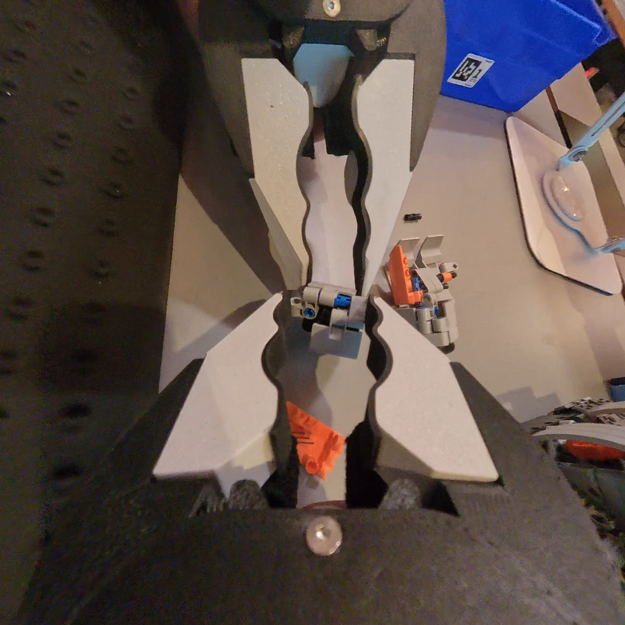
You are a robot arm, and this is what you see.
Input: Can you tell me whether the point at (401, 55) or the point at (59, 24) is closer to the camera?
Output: The point at (401, 55)
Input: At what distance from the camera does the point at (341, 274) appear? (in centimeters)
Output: 21.6 cm
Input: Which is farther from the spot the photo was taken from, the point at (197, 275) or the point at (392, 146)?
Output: The point at (197, 275)
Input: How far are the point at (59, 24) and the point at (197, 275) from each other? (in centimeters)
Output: 15.1 cm
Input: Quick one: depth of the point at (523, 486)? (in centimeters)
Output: 5.7 cm
